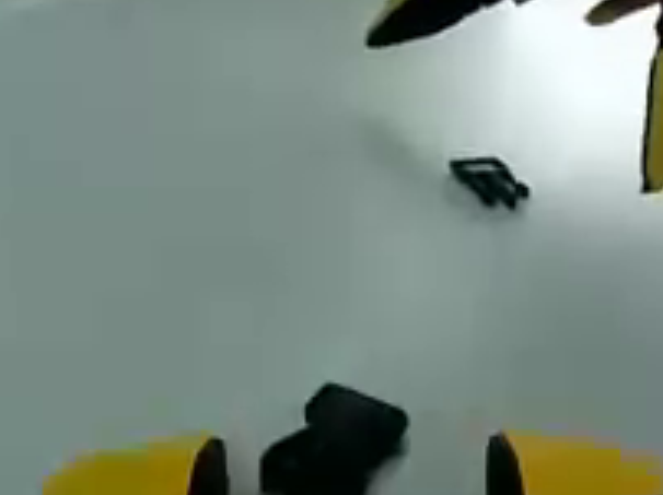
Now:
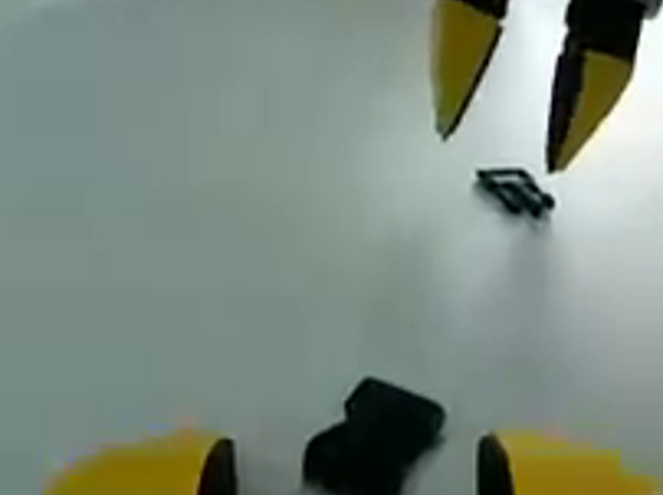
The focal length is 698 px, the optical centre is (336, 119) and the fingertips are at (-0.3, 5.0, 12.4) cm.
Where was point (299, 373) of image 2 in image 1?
[277, 376]
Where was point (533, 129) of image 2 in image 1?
[507, 117]
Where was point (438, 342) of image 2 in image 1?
[414, 339]
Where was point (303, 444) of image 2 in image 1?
[261, 453]
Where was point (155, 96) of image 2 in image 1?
[127, 96]
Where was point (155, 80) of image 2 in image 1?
[127, 79]
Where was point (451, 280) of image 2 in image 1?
[427, 275]
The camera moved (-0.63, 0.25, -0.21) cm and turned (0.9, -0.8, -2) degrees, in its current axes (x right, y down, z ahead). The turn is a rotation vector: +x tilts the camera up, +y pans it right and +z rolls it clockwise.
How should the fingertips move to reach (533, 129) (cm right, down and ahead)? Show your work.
In image 1: (507, 117)
Lens distortion: too large to triangulate
Depth ≈ 32.2 cm
Right of the camera ≈ 9.3 cm
Down from the camera ≈ 0.5 cm
From the fingertips = (right, down, depth) - fingertips = (9.3, 0.5, 32.2) - (-0.3, 5.0, 12.4) = (9.6, -4.5, 19.8) cm
Between the fingers? no
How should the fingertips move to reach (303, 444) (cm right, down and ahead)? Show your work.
In image 1: (261, 453)
Lens distortion: too large to triangulate
Depth ≈ 13.1 cm
Right of the camera ≈ -0.7 cm
Down from the camera ≈ 6.6 cm
From the fingertips = (right, down, depth) - fingertips = (-0.7, 6.6, 13.1) - (-0.3, 5.0, 12.4) = (-0.4, 1.6, 0.7) cm
Between the fingers? maybe
